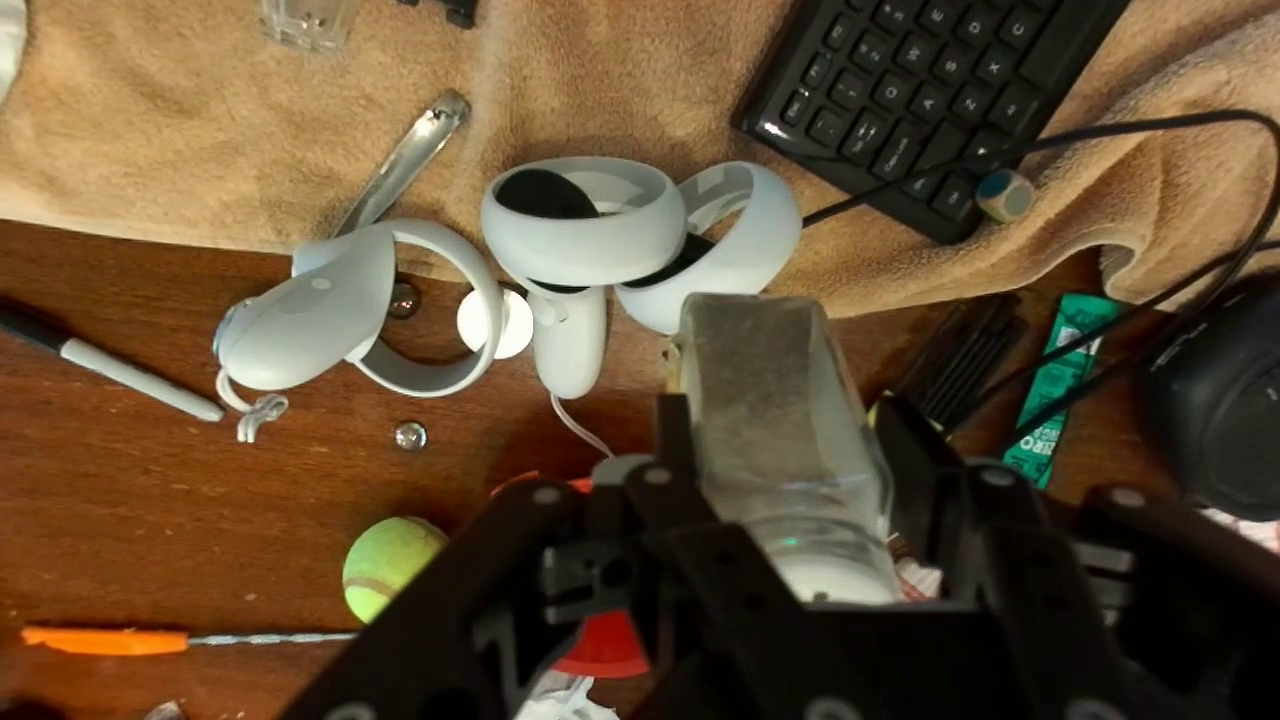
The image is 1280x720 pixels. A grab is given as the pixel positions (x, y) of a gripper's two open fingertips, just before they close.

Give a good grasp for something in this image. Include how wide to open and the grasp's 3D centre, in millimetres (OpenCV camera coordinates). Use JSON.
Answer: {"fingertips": [[57, 593], [150, 666]], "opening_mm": 74, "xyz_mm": [-349, 173, 474]}

